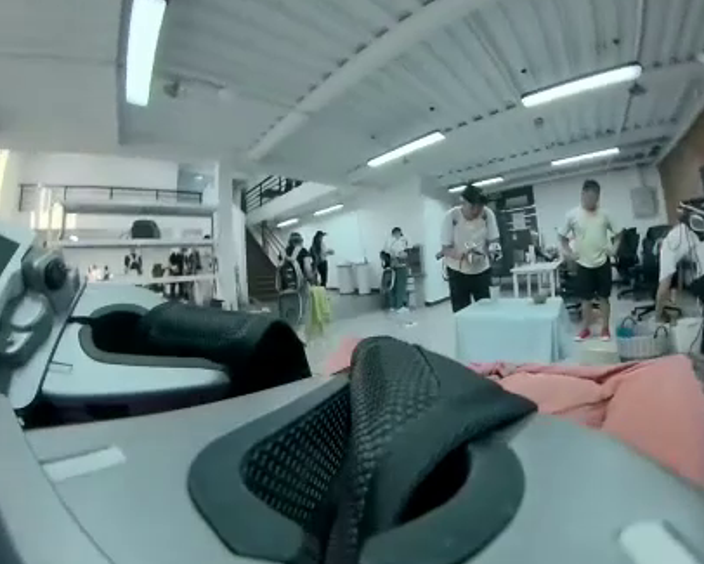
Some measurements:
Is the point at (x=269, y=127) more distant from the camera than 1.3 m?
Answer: Yes.
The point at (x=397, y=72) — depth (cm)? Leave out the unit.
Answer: 213.7
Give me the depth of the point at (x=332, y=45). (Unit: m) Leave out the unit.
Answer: 1.756
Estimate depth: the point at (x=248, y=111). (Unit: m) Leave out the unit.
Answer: 2.639
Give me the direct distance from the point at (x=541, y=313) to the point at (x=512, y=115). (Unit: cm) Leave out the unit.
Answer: 308.8
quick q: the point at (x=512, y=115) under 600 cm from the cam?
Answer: Yes.
